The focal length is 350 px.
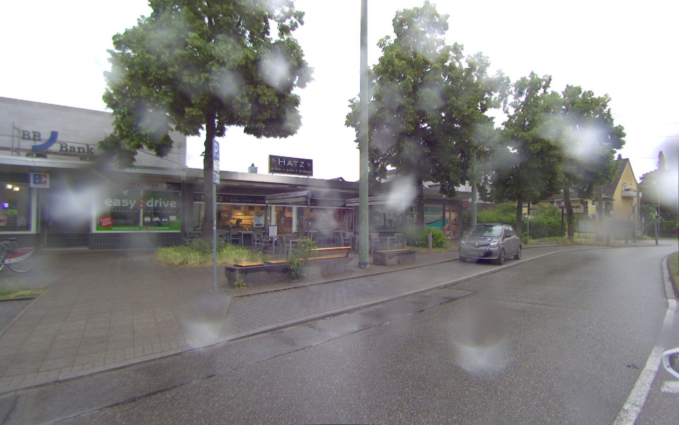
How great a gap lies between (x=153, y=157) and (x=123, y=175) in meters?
1.58

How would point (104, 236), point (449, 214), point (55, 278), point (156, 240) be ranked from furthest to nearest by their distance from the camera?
point (449, 214) → point (156, 240) → point (104, 236) → point (55, 278)

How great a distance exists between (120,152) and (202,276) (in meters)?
7.25

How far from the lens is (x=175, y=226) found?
18.4 meters

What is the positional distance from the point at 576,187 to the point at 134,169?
3366 centimetres

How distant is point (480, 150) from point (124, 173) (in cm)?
2250

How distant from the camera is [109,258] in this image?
12182 millimetres

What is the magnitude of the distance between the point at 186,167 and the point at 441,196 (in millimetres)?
16401

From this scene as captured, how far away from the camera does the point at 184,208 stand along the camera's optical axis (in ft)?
60.6

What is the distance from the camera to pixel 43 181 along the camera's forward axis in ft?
48.6

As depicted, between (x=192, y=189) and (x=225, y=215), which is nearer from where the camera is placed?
(x=192, y=189)

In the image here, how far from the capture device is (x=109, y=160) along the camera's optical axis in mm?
15565

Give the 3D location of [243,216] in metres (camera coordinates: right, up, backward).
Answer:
(-7.28, -0.10, -25.77)

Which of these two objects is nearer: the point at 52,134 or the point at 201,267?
the point at 201,267

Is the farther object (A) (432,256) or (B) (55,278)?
(A) (432,256)

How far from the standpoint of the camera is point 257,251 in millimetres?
14832

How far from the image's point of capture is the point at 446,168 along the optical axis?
765 inches

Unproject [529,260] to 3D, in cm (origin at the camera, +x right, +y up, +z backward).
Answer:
(756, -174, -1401)

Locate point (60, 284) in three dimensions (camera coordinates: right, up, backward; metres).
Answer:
(-6.36, -1.51, -7.86)

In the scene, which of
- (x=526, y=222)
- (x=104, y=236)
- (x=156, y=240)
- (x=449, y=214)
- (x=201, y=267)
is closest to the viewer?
(x=201, y=267)

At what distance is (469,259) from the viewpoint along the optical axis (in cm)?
1370

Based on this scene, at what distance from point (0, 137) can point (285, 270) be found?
1457 cm

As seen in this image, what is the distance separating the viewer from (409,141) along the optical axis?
17786 millimetres
